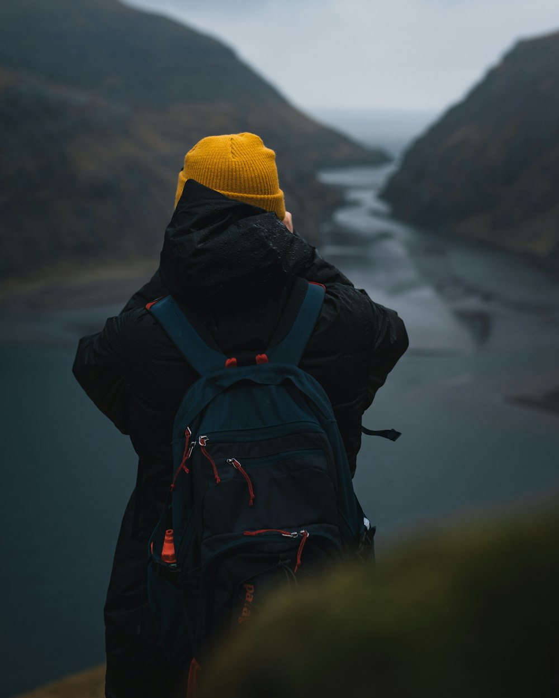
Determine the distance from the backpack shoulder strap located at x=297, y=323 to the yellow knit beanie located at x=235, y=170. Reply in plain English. ~0.9 feet
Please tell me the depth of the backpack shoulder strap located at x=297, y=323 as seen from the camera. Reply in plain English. Roughly 5.2 feet.
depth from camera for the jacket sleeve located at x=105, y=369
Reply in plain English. 5.3 feet.
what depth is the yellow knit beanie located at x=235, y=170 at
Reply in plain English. The camera is 5.4 feet from the yellow knit beanie located at x=235, y=170.
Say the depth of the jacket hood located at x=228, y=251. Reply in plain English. About 5.0 feet.
